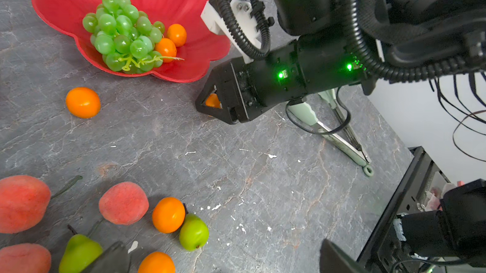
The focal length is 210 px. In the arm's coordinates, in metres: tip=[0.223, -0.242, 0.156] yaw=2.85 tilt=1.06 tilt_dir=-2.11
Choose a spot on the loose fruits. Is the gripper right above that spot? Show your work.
Loose fruits: at (168, 215)
Where the gripper would land: (167, 259)
Error right in the picture ≈ -0.004 m
Error up in the picture ≈ 0.035 m
Picture right, in the arm's axes = (cos(yaw), sin(yaw)) = (cos(2.85), sin(2.85)) = (-0.958, 0.287)
Picture up, in the arm's axes = (-sin(yaw), cos(yaw)) = (-0.287, -0.958)
Move = error right × picture right + error up × picture up = -0.004 × (-0.958, 0.287) + 0.035 × (-0.287, -0.958) = (-0.006, -0.035) m
Goal = tip + move = (0.223, -0.242) + (-0.006, -0.035) = (0.217, -0.277) m
Distance to move = √((-0.006)² + (-0.035)²) = 0.036 m
Lined up (within 0.02 m)? 0.036 ≥ 0.02, so no
